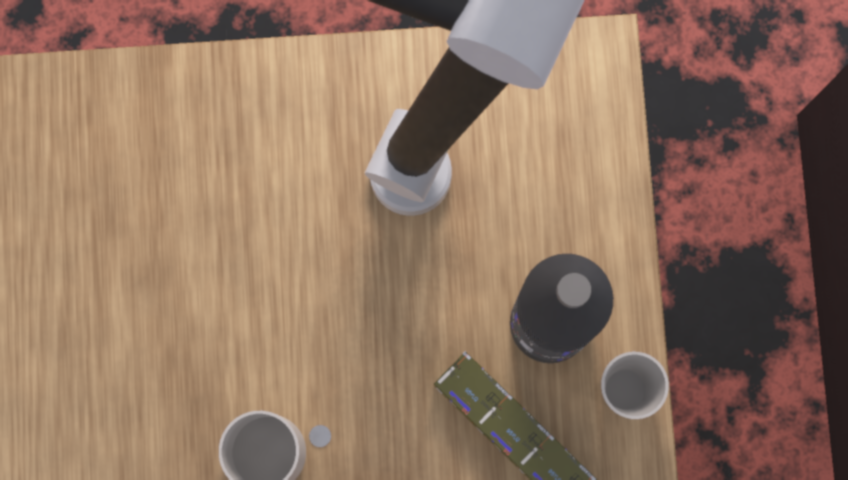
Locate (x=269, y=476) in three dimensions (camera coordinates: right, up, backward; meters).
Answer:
(-0.166, -0.254, -1.720)

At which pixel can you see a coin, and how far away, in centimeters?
(320, 436), 172.8 centimeters

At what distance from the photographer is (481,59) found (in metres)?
1.02

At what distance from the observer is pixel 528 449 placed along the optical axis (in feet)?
5.52

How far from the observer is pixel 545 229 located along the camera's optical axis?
176.2 cm

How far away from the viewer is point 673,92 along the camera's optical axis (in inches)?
96.24

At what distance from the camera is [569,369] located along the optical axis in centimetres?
173.9

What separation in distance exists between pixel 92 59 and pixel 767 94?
3.629 ft

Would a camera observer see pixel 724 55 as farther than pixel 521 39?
Yes

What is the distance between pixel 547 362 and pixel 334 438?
9.61 inches

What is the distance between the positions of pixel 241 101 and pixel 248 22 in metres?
0.71

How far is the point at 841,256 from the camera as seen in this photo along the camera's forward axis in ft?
7.32

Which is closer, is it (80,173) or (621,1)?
(80,173)

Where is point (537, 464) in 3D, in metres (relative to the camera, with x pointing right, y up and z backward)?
(0.119, -0.236, -1.681)

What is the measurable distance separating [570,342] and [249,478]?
42.1 centimetres

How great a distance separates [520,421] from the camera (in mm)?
1688

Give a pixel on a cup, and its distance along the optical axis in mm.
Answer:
(634, 385), 1731 mm

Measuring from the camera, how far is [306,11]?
97.14 inches
